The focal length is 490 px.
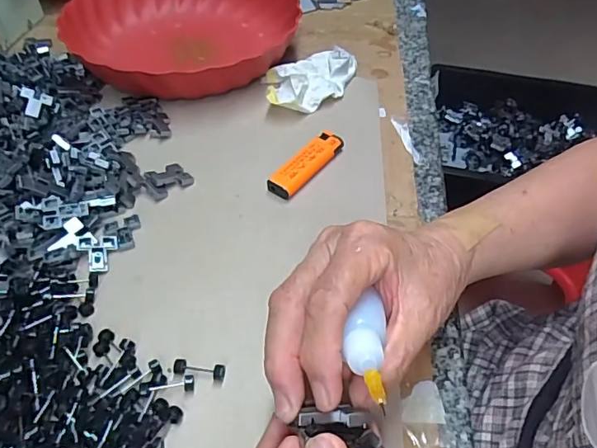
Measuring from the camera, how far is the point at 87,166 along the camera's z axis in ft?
1.365

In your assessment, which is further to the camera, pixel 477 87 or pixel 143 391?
pixel 477 87

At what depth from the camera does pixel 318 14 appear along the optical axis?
643 millimetres

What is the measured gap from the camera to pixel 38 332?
309 mm

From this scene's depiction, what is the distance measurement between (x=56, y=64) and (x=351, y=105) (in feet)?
1.022

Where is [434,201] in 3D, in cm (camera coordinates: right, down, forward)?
(11.6, -1.9, 41.2)

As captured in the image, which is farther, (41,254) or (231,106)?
(231,106)

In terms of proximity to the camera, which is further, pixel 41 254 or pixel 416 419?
pixel 41 254

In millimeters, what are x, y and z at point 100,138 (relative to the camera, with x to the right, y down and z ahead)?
(-173, -75, 438)

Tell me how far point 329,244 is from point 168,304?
0.144 metres

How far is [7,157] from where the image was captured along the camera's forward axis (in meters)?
0.394

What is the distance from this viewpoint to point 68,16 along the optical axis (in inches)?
20.67

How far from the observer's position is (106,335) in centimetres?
31.4

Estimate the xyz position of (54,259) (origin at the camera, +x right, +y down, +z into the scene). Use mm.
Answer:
(-170, 25, 353)

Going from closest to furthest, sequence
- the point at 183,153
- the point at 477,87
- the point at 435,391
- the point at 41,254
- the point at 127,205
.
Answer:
the point at 435,391 → the point at 41,254 → the point at 127,205 → the point at 183,153 → the point at 477,87

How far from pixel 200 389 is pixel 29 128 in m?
0.298

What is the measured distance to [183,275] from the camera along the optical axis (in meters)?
0.358

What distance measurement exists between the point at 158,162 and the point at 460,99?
0.620 meters

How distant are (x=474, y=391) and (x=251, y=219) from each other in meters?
0.219

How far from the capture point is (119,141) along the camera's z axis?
17.77 inches

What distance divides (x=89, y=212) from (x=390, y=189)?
240mm

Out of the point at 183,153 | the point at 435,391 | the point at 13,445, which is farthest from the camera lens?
the point at 183,153

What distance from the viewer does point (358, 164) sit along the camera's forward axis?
1.426ft
